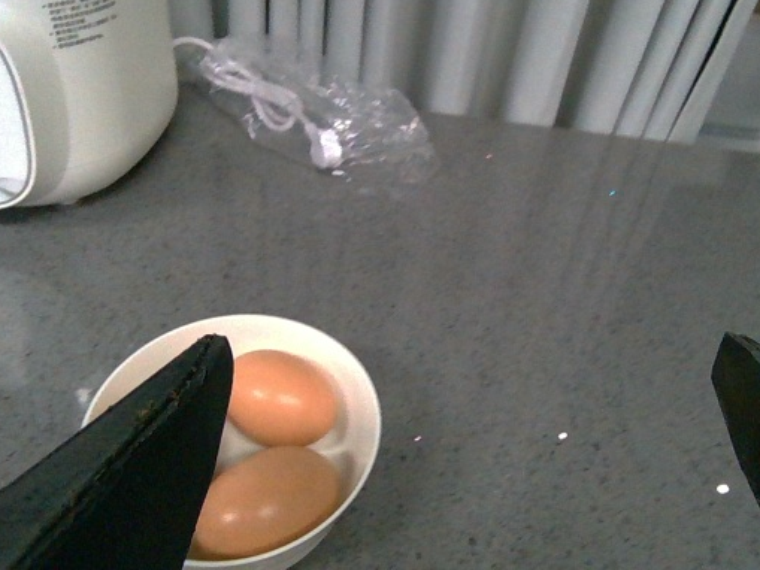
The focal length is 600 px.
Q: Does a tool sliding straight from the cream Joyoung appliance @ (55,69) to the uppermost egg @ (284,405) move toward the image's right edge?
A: yes
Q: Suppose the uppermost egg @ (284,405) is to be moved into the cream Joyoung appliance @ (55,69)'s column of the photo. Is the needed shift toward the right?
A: no
